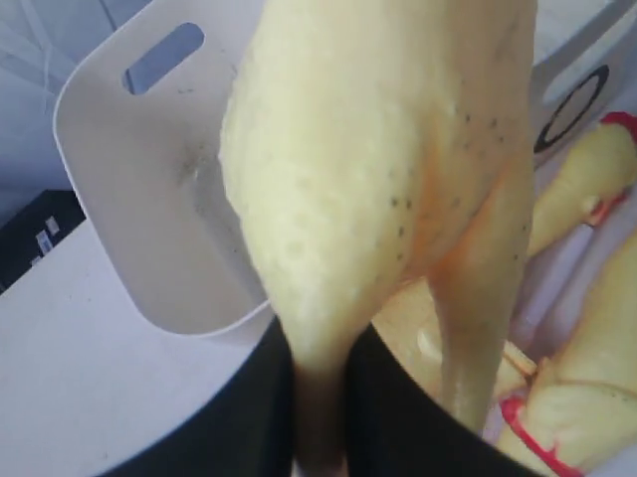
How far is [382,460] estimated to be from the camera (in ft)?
0.20

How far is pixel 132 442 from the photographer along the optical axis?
387 mm

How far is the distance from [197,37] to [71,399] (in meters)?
0.33

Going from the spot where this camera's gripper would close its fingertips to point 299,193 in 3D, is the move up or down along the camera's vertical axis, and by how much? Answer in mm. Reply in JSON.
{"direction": "up", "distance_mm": 36}

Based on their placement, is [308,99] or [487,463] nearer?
[487,463]

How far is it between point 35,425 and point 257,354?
430 millimetres

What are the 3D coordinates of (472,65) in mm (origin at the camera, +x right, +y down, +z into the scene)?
(32, -31, 101)

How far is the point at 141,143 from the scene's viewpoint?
409 millimetres

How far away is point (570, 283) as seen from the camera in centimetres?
33.1

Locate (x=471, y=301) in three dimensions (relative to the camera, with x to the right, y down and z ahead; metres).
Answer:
(0.042, 0.023, 0.134)

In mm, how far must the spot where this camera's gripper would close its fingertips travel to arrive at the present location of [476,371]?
50

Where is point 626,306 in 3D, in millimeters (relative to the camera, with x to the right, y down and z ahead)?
(149, 44, 238)

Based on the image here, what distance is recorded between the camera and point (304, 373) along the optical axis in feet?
0.31

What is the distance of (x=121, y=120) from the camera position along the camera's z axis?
39.0cm

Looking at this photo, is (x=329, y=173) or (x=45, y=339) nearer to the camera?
(x=329, y=173)

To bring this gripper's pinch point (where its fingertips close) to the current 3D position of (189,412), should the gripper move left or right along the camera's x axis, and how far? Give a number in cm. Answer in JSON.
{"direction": "left", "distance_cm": 10.0}

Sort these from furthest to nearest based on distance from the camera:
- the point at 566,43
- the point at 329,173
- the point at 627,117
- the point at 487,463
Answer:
the point at 627,117, the point at 566,43, the point at 329,173, the point at 487,463

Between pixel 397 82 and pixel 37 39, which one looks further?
pixel 37 39

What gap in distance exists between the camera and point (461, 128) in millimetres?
103

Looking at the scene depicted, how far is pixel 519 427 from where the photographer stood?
0.27 m

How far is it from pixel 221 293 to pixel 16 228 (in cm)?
60.6

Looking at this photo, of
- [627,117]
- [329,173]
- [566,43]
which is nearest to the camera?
[329,173]

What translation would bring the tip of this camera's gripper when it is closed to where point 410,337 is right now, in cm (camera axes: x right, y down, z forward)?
(5.0, 3.5, 15.1)

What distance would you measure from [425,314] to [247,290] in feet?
0.57

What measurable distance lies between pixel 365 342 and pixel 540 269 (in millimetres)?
274

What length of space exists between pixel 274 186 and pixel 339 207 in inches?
0.55

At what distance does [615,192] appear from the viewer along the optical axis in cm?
31.6
